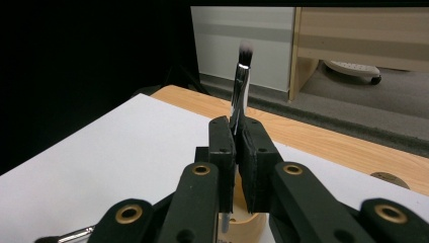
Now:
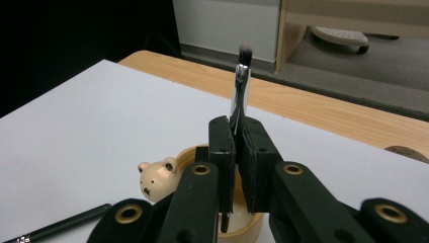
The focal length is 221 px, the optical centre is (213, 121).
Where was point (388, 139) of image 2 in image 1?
[374, 166]
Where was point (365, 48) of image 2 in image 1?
[378, 79]
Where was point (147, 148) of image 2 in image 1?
[176, 167]
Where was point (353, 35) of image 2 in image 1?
[365, 67]
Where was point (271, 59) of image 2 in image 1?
[285, 89]
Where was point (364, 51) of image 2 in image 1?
[377, 82]
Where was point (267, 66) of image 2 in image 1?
[281, 95]
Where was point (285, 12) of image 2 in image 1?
[297, 47]
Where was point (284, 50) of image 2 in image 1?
[297, 80]
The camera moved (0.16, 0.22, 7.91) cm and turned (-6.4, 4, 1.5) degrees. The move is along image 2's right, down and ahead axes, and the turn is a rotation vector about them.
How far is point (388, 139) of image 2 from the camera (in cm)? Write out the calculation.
Same point in image 1: (374, 166)
Lens distortion: small
With the camera's turn undone = (374, 166) rotated by (6.4, -4, -1.5) degrees = (350, 136)
Parallax in x = 350 - 388 = -38 px
Pixels from centre = 350 - 213 = 137 px
Depth = (focal length * move right - pixels from centre * move ahead) / parallax = (221 * 0.16 - 137 * 7.91) / (-38) = (35.36 - 1083.67) / (-38) = -1048.31 / (-38) = 27.6 cm
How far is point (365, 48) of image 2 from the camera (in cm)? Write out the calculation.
Same point in image 1: (378, 79)
Lens distortion: small
With the camera's turn undone = (378, 79) rotated by (6.4, -4, -1.5) degrees = (358, 51)
Parallax in x = 358 - 365 = -7 px, too small to triangulate
Estimated depth: about 148.9 cm
